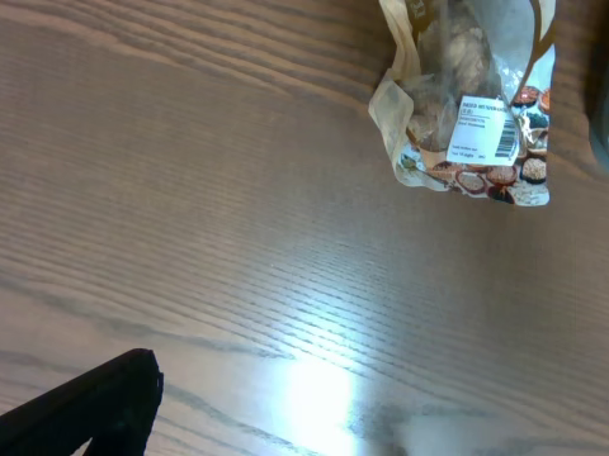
What is the depth gap between the gripper fingertips and the crinkly snack bag at (467, 108), along the approach direction only? Answer in a sentence. The crinkly snack bag at (467, 108) is 0.181 meters ahead.
Identify whether the crinkly snack bag at (467, 108) is left or right of the gripper in the image. Tell me briefly. Should be right.
